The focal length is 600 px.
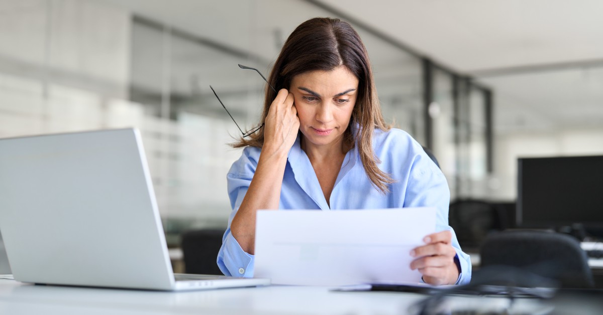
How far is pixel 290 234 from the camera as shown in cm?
105

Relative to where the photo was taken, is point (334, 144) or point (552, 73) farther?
point (552, 73)

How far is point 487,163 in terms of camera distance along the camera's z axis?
25.0ft

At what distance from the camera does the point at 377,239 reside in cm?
101

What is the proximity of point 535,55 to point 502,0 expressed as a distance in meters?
1.83

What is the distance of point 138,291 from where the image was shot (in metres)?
0.96

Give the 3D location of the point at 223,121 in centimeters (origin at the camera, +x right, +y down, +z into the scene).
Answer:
(-56, -26, 428)

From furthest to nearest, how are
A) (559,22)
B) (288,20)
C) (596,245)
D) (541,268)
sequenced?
(559,22), (288,20), (596,245), (541,268)

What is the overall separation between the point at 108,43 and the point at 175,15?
589 millimetres

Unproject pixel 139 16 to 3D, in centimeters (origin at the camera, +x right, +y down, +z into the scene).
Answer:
(-106, -93, 392)

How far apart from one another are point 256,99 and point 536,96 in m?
4.22

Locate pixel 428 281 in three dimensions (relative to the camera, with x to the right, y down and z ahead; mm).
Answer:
(253, 248, 1189)

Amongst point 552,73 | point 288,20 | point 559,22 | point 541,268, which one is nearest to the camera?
point 541,268

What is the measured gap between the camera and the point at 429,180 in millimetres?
1543

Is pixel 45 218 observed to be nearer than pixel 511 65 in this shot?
Yes

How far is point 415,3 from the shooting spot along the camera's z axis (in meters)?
5.43

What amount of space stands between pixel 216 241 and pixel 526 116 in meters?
5.65

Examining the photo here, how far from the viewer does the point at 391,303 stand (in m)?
0.81

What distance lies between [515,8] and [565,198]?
2.90 m

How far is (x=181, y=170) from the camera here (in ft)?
13.3

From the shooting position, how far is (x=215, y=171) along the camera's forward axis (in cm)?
424

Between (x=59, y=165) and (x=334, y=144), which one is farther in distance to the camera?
(x=334, y=144)

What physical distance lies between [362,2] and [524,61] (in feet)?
9.01
